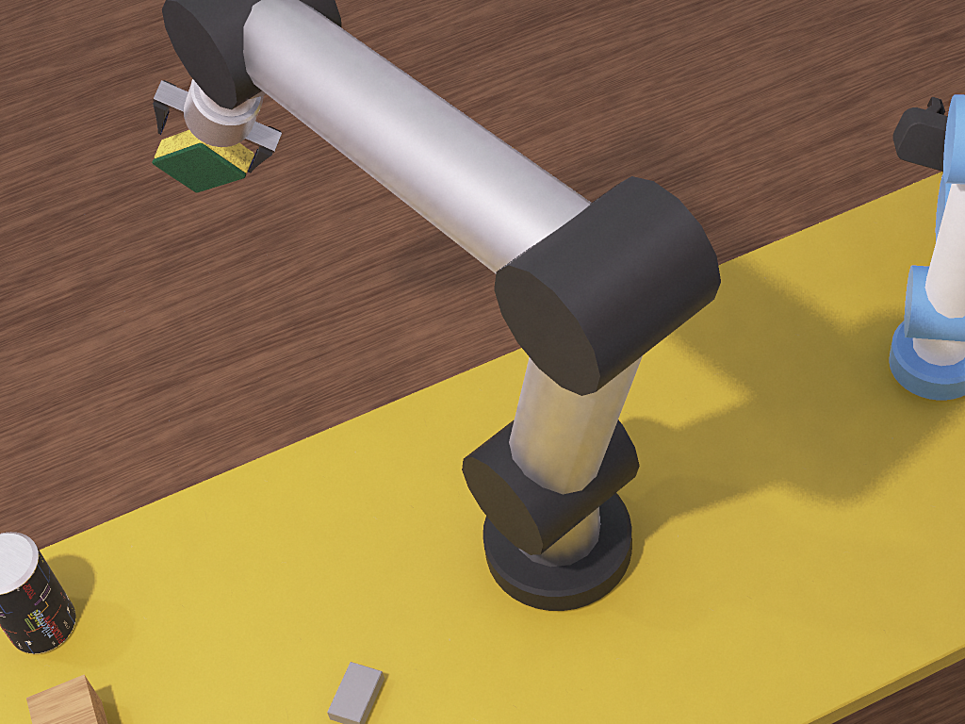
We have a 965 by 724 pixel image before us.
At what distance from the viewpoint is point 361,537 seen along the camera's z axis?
1.515m

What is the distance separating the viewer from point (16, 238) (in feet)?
9.253

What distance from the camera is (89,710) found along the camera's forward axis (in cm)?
136.6

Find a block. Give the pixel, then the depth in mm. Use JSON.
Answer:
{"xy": [355, 695], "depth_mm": 1392}

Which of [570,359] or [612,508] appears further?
[612,508]

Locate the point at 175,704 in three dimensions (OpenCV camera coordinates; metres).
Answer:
(-0.285, 0.318, 1.422)

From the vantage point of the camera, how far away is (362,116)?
3.946 feet

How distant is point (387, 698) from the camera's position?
4.612 feet

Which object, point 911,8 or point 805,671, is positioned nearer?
point 805,671

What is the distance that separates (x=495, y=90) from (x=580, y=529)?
169.1 centimetres

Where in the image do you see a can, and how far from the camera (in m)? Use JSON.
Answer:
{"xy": [31, 598], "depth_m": 1.399}

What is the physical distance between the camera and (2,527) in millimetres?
2424

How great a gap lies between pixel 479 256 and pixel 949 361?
0.617 m

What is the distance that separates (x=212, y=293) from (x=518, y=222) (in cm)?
167.8

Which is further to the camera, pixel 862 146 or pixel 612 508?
pixel 862 146

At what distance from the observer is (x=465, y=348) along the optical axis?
2560mm

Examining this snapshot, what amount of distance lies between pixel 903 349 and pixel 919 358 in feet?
0.062

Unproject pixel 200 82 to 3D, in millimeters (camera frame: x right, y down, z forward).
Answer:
(-256, -253, 1387)

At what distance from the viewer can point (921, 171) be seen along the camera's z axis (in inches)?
106.76
